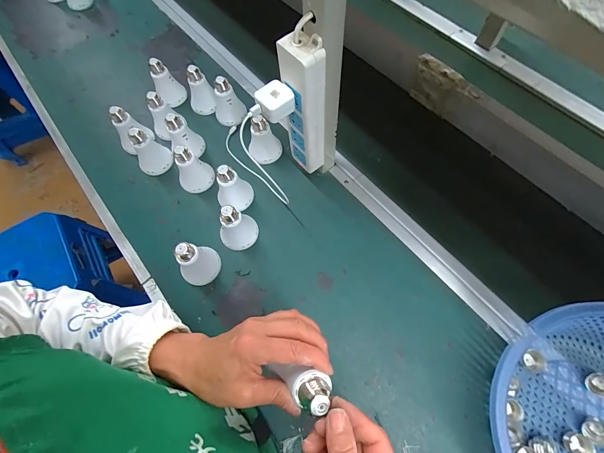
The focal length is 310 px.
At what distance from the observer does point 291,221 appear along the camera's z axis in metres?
0.556

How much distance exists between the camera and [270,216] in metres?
0.565

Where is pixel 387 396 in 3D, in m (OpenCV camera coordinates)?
(0.121, 0.240, 0.438)

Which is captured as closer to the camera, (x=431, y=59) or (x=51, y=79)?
(x=431, y=59)

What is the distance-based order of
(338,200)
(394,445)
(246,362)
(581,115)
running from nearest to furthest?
1. (246,362)
2. (394,445)
3. (338,200)
4. (581,115)

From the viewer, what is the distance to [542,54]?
0.694 metres

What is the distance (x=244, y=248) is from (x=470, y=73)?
68.3 centimetres

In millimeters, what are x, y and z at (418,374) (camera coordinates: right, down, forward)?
(169, 214, 449)

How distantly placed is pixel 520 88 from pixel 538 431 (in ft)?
2.179

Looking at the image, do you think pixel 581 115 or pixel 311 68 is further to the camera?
pixel 581 115

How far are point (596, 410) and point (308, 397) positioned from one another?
43.3 cm

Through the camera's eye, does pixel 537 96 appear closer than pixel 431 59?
No

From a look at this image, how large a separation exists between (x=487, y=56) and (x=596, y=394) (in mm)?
689

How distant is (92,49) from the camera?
79.7 cm

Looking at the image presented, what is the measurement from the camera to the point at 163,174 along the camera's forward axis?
60.9 cm

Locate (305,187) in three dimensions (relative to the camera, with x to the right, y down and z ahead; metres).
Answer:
(0.007, -0.073, 0.584)

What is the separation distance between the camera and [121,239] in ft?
1.829

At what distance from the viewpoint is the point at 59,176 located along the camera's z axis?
150.0 centimetres

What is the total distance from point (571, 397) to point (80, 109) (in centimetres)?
106.2

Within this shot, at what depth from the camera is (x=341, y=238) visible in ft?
1.776

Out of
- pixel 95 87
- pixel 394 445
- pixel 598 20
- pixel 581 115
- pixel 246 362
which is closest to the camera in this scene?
pixel 598 20

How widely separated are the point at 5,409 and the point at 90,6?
1.139 m

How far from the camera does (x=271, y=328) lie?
274 millimetres
